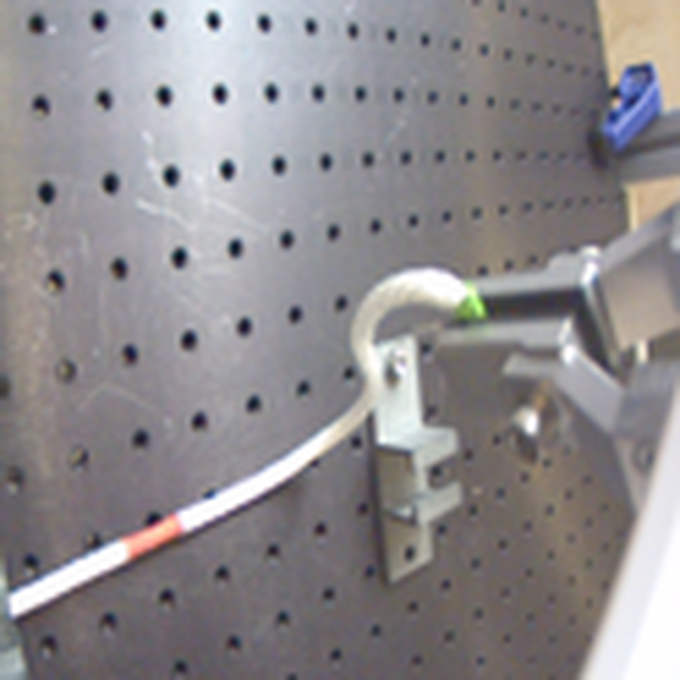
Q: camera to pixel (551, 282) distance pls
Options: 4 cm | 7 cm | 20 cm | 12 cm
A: 12 cm
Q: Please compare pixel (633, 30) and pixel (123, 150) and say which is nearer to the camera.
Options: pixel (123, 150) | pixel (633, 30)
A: pixel (123, 150)
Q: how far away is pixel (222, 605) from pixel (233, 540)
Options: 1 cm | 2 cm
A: 2 cm
